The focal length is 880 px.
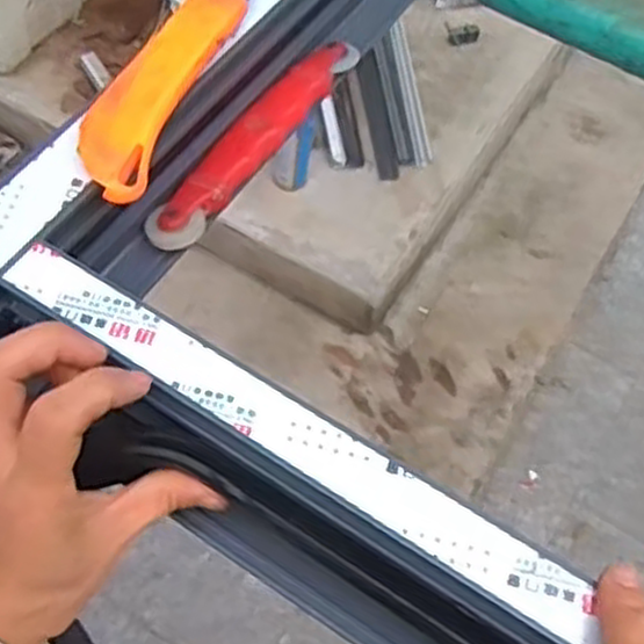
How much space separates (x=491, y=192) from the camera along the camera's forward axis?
6.391 ft

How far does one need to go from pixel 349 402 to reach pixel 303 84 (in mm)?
1135

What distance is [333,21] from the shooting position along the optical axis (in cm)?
57.8

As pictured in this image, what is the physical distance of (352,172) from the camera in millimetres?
1740

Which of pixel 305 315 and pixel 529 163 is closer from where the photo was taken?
pixel 305 315

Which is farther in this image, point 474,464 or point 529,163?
point 529,163

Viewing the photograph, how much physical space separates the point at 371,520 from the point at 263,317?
1.369m

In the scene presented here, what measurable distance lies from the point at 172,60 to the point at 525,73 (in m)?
1.663

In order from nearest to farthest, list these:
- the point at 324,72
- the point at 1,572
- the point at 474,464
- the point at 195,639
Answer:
the point at 1,572 < the point at 324,72 < the point at 195,639 < the point at 474,464

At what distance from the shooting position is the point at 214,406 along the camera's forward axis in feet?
1.167

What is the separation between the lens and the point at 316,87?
541 millimetres

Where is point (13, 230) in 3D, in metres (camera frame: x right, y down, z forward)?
(-0.142, -0.042, 0.397)

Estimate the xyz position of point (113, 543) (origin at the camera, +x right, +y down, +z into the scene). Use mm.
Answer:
(-88, 93, 365)

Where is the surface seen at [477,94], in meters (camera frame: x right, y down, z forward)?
(0.327, -0.482, 1.901)

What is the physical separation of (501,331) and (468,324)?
0.067m

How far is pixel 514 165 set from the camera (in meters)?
1.992

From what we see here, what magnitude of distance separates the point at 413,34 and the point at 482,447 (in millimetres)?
957

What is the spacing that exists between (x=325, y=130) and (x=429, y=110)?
0.769 ft

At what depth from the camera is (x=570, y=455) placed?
64.91 inches

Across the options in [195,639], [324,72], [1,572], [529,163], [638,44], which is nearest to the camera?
[1,572]

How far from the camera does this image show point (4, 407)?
1.089ft

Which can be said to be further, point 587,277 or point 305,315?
point 587,277

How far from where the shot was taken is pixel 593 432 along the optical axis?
167.5 cm
